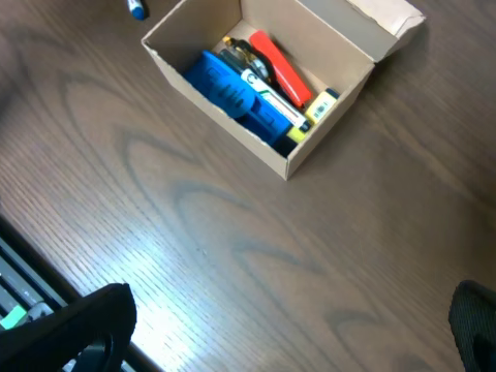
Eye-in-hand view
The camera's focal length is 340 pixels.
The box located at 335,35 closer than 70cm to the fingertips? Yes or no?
yes
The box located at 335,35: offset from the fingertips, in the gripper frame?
4.4cm to the right, then 6.8cm up, then 29.9cm forward
